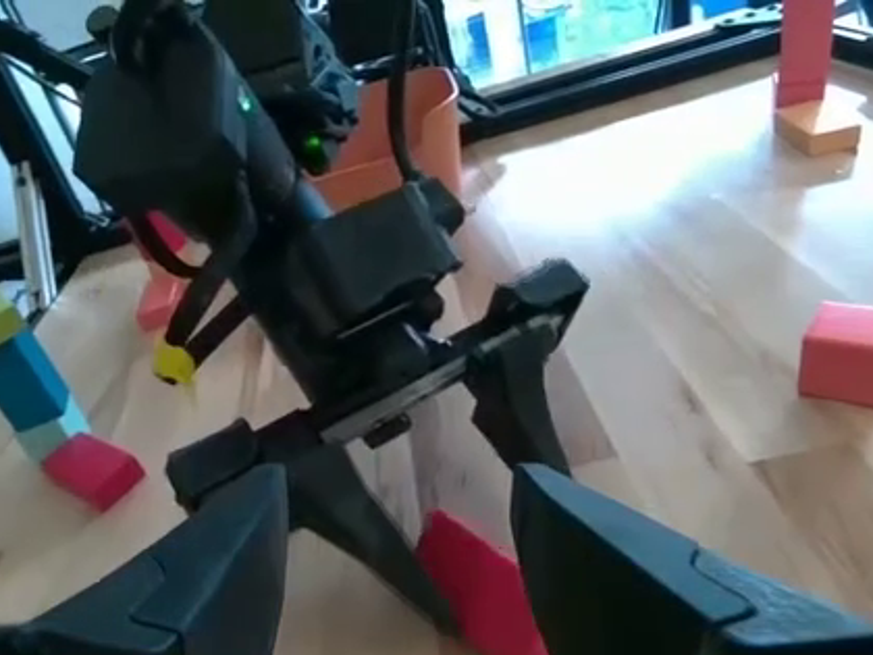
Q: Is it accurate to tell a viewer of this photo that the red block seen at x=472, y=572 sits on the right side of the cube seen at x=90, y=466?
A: yes
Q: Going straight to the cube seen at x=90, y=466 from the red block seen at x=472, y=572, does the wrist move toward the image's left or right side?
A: left
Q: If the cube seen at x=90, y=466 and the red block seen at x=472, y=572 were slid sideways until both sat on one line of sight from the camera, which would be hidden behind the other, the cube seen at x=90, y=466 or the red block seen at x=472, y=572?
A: the cube
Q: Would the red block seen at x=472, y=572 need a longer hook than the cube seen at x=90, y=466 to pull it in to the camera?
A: no
